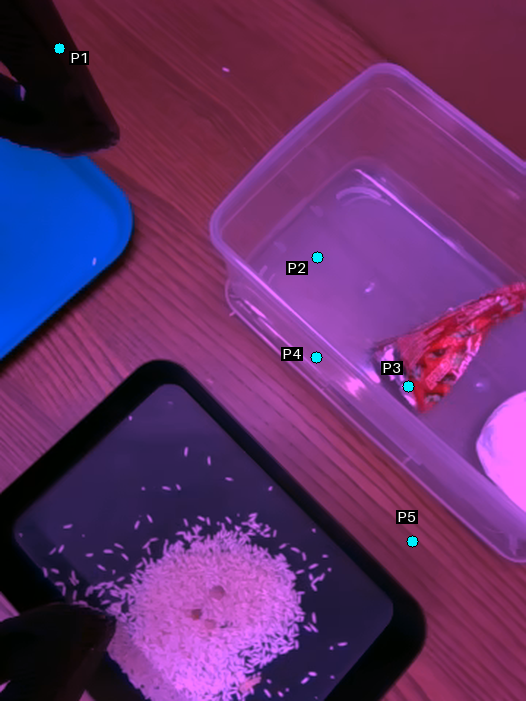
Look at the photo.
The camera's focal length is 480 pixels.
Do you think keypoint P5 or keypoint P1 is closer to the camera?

keypoint P1

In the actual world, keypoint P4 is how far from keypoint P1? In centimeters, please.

31.2

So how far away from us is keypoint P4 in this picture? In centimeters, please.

37.1

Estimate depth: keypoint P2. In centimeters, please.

40.8

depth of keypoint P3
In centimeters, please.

35.8

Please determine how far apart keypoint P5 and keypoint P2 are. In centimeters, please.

24.0

